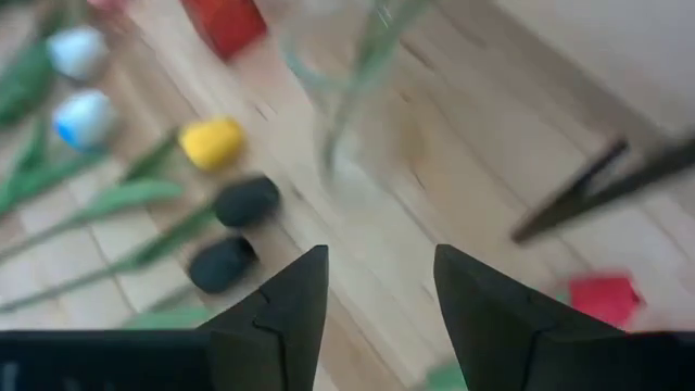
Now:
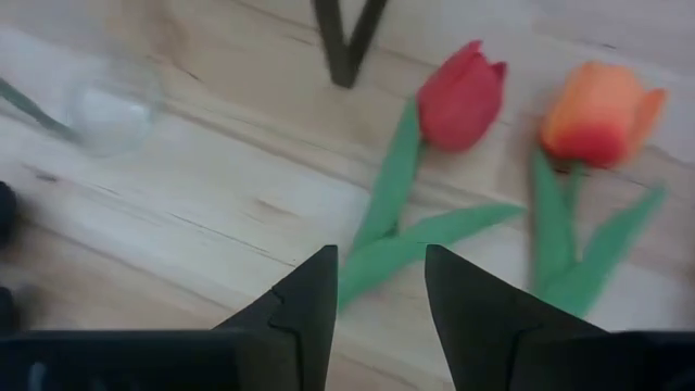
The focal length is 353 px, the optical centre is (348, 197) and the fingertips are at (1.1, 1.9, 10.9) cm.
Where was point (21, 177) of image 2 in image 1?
[282, 185]
